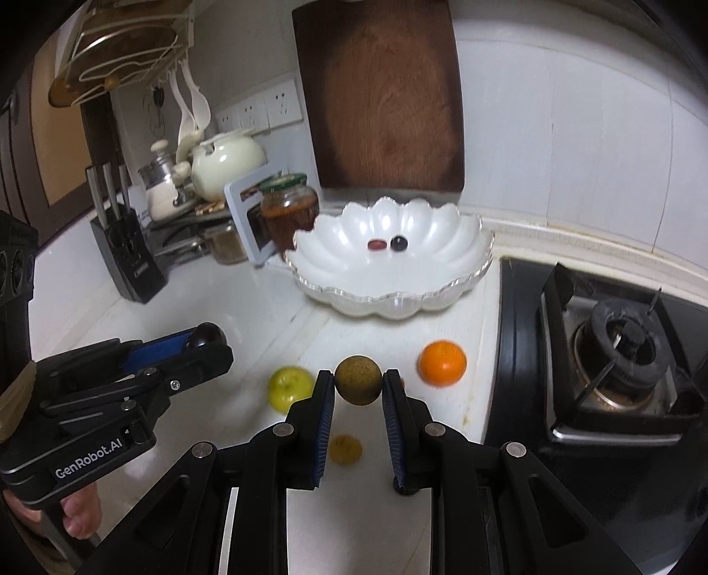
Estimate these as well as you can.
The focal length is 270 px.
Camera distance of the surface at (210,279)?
From the lens, the surface at (210,279) is about 19.6 inches away.
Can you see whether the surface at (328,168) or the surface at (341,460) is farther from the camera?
Of the surface at (328,168) and the surface at (341,460), the more distant from the viewpoint is the surface at (328,168).
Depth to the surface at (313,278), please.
The surface at (313,278) is at a depth of 14.5 inches.
